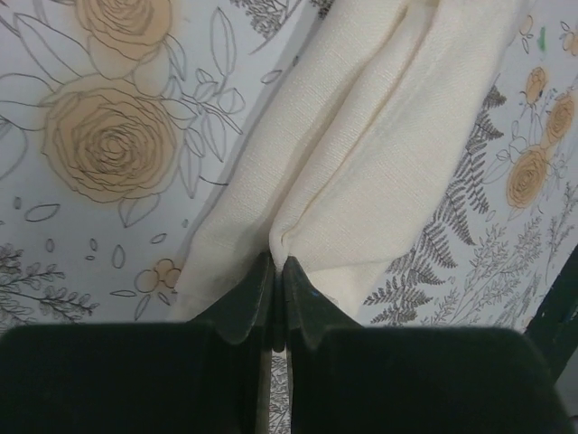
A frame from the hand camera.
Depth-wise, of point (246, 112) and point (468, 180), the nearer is point (246, 112).
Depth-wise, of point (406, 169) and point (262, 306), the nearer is point (262, 306).
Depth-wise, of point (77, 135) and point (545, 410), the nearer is point (545, 410).
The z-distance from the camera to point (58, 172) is 0.109 m.
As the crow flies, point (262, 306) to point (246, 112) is 0.073 m.
